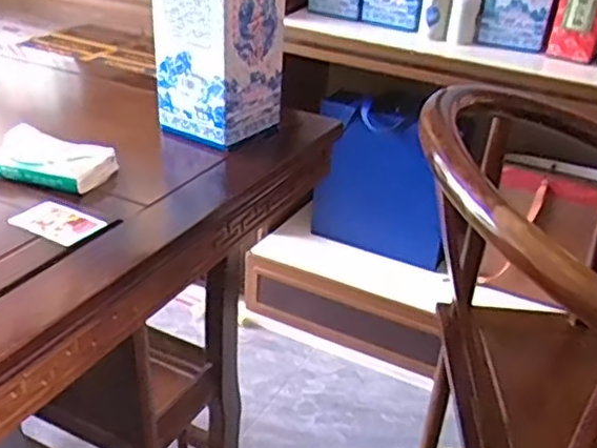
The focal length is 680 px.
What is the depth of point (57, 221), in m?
0.714
